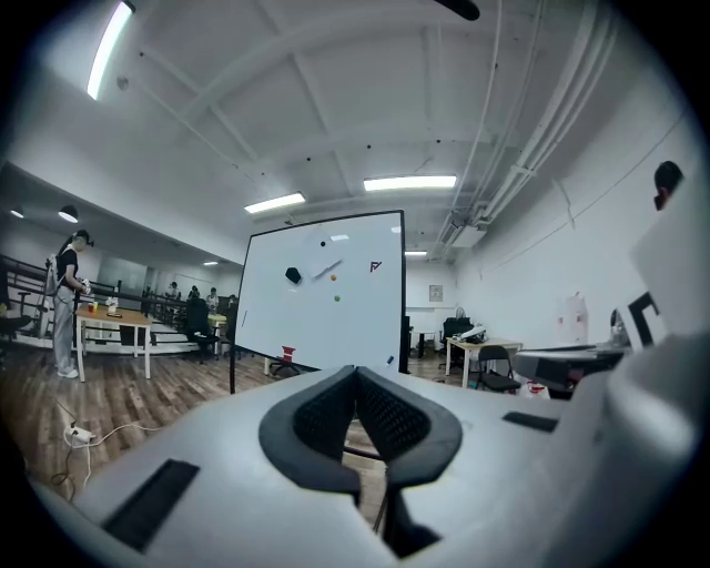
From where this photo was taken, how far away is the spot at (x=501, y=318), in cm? 257.0
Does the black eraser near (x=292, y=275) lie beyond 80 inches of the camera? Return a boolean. False
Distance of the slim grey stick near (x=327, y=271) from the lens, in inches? 37.9
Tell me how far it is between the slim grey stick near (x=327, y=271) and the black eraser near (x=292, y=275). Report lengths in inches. 9.1
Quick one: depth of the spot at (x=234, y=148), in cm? 217.2
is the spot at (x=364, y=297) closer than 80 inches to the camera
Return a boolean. True
